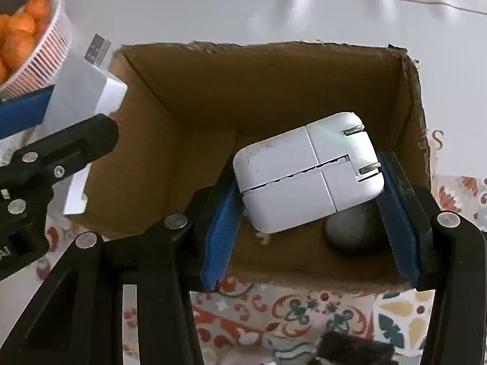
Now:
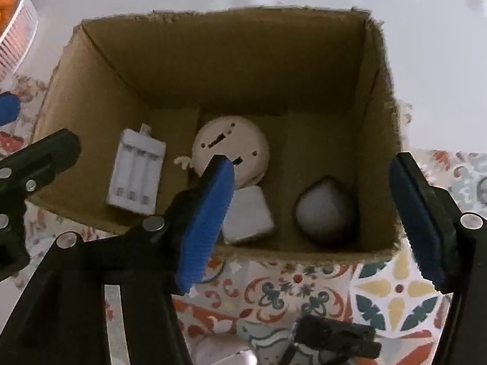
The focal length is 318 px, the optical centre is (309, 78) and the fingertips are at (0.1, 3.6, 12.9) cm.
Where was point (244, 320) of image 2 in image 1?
[270, 333]
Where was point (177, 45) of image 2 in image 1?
[216, 74]
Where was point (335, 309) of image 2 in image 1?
[358, 326]
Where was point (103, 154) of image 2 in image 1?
[143, 177]
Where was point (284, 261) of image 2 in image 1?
[313, 281]
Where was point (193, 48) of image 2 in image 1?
[232, 78]
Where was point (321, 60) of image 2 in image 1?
[357, 93]
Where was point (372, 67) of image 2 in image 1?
[406, 103]
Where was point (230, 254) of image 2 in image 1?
[262, 274]
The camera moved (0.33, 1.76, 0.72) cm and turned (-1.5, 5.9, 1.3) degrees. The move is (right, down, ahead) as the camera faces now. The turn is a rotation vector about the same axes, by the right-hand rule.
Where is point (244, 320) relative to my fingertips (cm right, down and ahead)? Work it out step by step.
In image 1: (270, 333)
Lens distortion: too large to triangulate
Estimated depth ≈ 21.5 cm
Right of the camera ≈ -5.7 cm
Down from the camera ≈ 21.2 cm
From the fingertips = (right, down, depth) − fingertips = (-5.7, 21.2, 21.5) − (0.1, 3.6, 12.9) = (-5.8, 17.6, 8.6) cm
Would the fingertips close on that exact spot? no
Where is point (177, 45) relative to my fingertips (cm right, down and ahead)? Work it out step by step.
In image 1: (216, 74)
Lens distortion: too large to triangulate
Estimated depth ≈ 22.7 cm
Right of the camera ≈ -10.1 cm
Down from the camera ≈ -2.5 cm
From the fingertips = (right, down, depth) − fingertips = (-10.1, -2.5, 22.7) − (0.1, 3.6, 12.9) = (-10.2, -6.1, 9.8) cm
Would the fingertips close on that exact spot? no
